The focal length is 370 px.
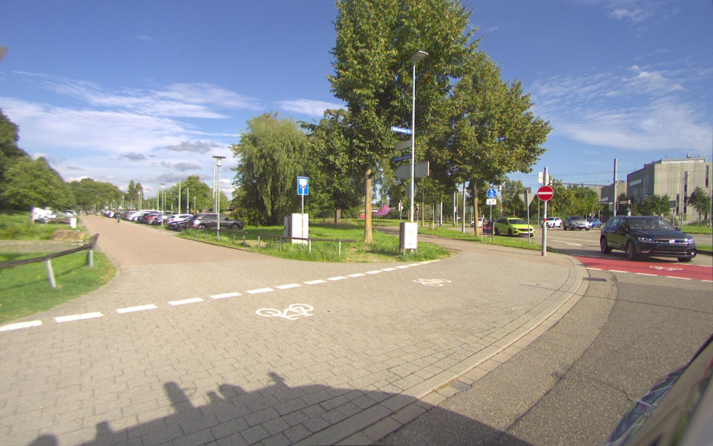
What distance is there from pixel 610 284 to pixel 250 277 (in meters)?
8.32

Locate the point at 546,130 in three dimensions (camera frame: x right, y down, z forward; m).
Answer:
(11.79, -5.14, 22.33)

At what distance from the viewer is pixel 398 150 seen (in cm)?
1641

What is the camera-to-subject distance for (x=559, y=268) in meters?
11.1

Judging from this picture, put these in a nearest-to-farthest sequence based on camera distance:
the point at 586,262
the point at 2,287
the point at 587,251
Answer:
1. the point at 2,287
2. the point at 586,262
3. the point at 587,251

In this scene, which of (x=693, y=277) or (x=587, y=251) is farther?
(x=587, y=251)

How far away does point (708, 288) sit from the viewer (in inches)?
315

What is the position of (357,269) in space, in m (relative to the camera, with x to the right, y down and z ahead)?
(0.14, 1.32, 10.02)

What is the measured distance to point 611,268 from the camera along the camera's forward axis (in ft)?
36.5

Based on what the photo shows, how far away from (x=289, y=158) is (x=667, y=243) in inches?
1155

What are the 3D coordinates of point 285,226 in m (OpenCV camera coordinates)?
(-3.53, 0.38, 19.51)

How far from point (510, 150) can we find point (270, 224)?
25.5 m

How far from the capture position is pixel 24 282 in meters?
7.06

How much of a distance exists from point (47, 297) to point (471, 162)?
20.4 m

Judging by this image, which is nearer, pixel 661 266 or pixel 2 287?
pixel 2 287

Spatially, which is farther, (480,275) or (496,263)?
(496,263)

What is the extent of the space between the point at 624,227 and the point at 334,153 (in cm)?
1186

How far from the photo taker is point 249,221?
128 feet

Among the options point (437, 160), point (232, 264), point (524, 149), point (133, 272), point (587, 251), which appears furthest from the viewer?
point (437, 160)

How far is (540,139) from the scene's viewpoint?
74.3 ft

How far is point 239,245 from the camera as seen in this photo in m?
17.6

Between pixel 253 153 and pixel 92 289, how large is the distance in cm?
2811

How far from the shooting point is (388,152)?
14.8 m
